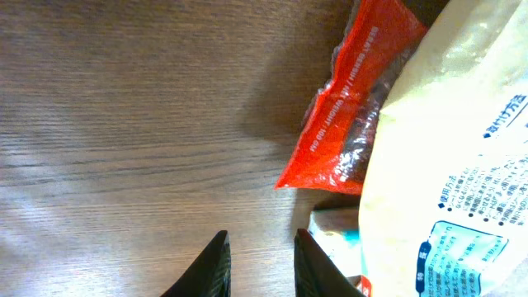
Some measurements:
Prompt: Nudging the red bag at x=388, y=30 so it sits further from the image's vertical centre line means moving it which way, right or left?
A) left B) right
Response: B

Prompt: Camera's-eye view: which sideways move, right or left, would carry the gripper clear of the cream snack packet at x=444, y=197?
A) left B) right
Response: A

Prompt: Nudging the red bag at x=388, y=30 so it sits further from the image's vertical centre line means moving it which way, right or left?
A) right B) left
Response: A

